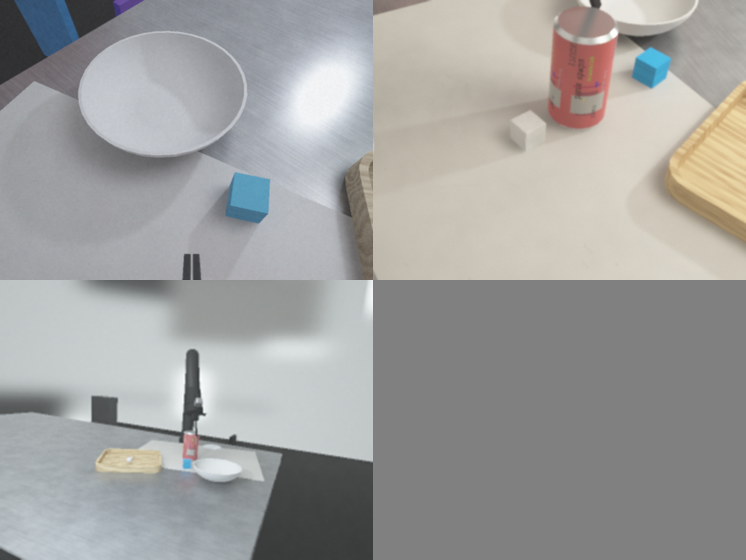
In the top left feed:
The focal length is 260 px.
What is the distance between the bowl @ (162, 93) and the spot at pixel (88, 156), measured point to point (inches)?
4.4 inches
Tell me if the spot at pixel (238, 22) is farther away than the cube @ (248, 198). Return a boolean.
true
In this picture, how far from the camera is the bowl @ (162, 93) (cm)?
31.4 centimetres
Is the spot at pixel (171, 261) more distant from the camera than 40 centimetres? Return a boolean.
false
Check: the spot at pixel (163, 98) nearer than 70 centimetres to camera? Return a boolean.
true
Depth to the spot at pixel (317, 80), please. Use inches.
13.3 inches
